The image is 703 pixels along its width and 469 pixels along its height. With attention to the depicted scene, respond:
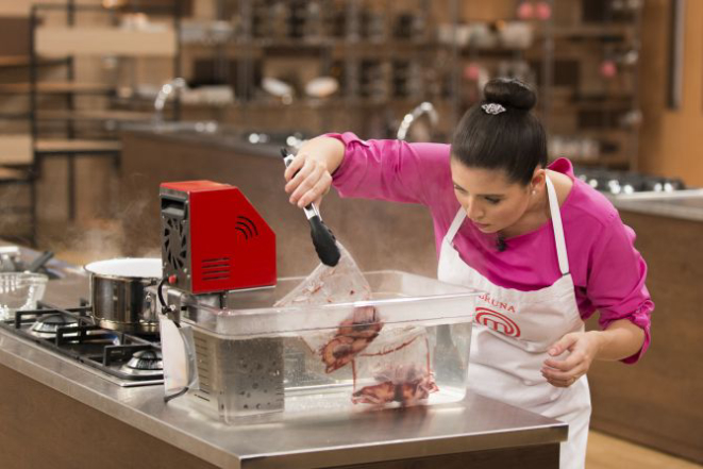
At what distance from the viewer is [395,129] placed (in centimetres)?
1341

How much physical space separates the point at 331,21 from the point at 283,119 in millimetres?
914

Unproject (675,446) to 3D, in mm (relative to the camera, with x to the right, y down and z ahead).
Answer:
(1128, 736, 6019)

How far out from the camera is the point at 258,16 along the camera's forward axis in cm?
1298

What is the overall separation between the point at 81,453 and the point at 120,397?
0.31 metres

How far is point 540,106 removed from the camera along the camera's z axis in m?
14.3

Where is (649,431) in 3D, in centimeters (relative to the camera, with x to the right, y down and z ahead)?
(106, 70, 615)

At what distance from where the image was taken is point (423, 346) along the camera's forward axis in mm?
2698

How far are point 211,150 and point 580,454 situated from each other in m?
6.17

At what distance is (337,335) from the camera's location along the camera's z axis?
8.51ft

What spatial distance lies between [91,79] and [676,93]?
4.68 metres

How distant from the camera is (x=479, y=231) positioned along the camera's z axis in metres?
3.27

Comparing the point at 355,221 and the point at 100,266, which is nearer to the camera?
the point at 100,266

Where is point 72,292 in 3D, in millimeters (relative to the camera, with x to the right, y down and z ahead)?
(-638, 134, 3963)

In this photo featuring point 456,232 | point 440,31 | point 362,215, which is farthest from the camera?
point 440,31

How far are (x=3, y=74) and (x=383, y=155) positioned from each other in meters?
9.99

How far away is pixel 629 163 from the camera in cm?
1462

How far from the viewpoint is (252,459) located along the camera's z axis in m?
2.33

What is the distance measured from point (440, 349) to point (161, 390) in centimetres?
48

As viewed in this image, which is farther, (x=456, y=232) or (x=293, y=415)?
(x=456, y=232)

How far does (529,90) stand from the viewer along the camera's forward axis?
9.93ft

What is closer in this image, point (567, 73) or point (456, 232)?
point (456, 232)

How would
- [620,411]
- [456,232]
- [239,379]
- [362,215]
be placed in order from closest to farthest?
[239,379], [456,232], [620,411], [362,215]
